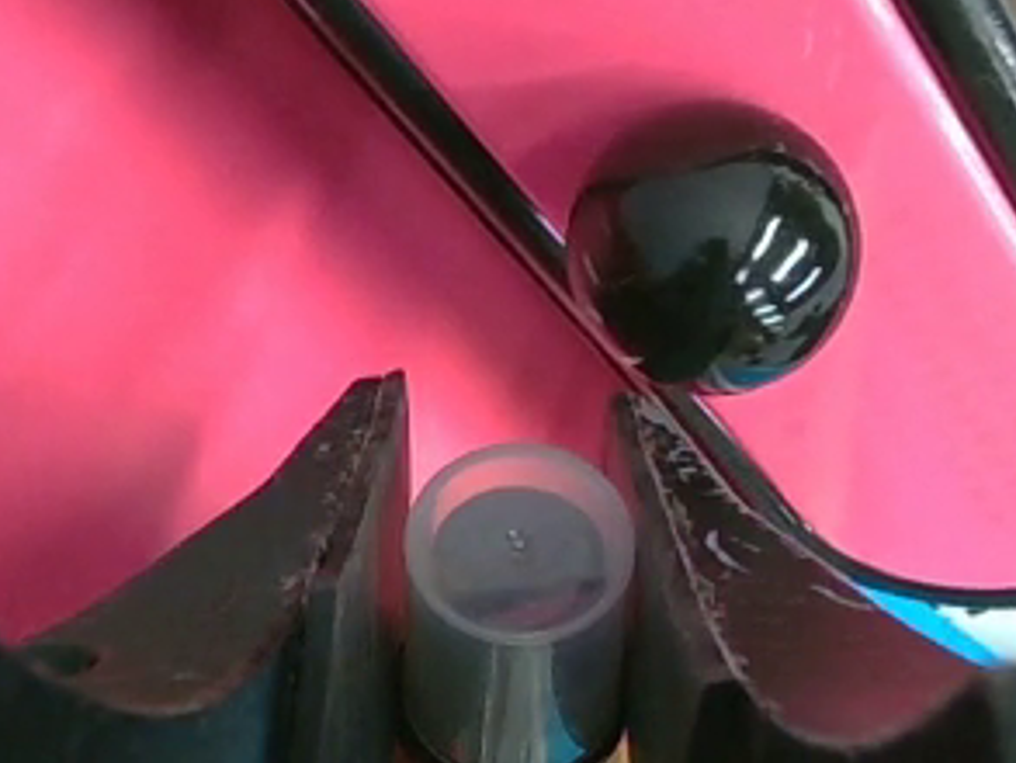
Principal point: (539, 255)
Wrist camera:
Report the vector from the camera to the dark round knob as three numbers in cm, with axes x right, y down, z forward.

(1.8, -0.3, 13.5)

